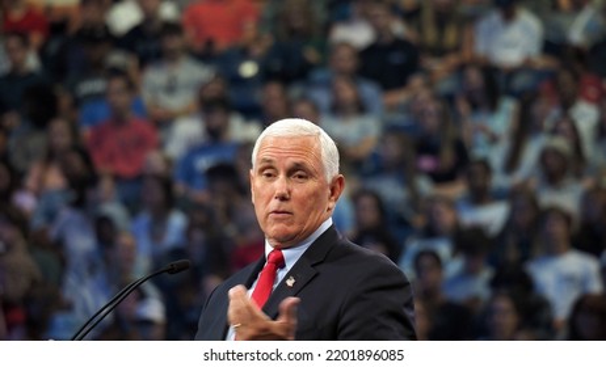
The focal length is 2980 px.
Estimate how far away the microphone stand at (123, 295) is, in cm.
683.2
